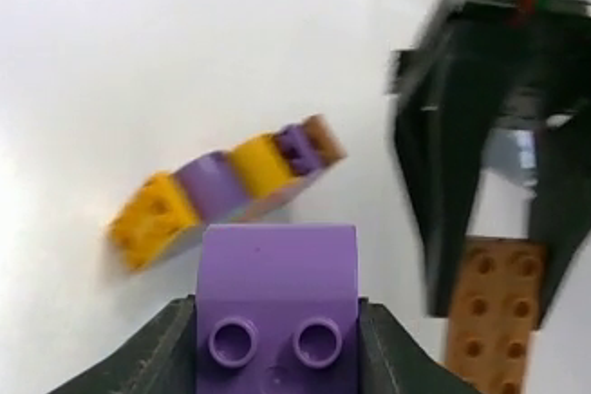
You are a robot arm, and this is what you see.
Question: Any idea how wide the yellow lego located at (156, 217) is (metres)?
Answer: Maybe 0.031 m.

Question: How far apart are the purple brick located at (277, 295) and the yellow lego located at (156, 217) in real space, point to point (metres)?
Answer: Straight line: 0.230 m.

